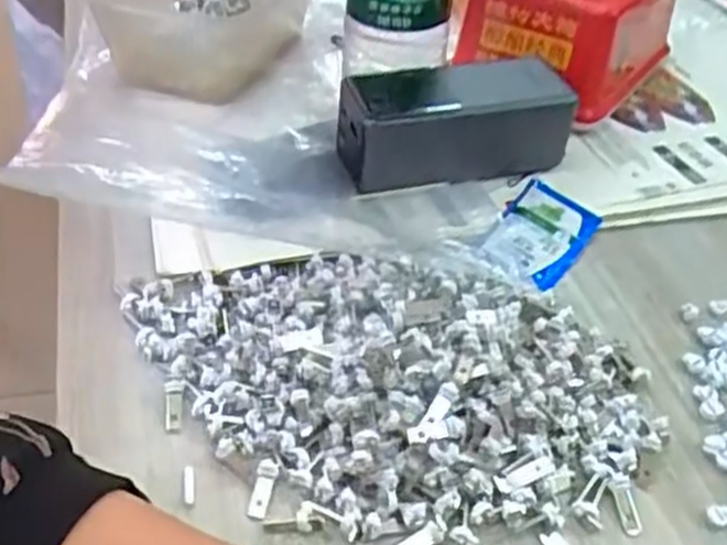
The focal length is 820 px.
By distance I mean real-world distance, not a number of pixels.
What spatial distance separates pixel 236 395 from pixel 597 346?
6.56 inches

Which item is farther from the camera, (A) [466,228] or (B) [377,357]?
(A) [466,228]

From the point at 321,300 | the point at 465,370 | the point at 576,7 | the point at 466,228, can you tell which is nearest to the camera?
the point at 465,370

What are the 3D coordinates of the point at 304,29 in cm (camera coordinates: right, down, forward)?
(-4.2, -17.2, 57.4)

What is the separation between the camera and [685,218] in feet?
1.522

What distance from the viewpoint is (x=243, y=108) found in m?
0.499

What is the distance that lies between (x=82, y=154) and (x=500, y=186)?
0.755ft

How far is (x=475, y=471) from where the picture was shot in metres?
0.323

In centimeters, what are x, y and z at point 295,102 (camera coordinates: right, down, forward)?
(-4.2, -10.4, 49.7)

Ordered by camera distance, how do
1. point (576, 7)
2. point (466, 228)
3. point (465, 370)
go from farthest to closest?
1. point (576, 7)
2. point (466, 228)
3. point (465, 370)

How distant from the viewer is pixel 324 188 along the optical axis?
438 mm

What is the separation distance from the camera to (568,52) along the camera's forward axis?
494 millimetres

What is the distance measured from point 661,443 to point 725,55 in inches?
14.34

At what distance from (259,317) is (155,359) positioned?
5.0cm

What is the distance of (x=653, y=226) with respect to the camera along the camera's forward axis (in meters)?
0.458

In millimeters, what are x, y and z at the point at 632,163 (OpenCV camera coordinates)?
(160, -65, 491)

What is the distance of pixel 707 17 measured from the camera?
623 millimetres

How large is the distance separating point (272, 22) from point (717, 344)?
322 mm

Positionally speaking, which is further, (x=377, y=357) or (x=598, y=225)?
(x=598, y=225)

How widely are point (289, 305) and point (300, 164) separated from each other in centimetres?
10.5

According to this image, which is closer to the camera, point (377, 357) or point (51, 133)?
point (377, 357)

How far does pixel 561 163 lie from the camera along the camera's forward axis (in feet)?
1.586

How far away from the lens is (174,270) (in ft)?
1.321
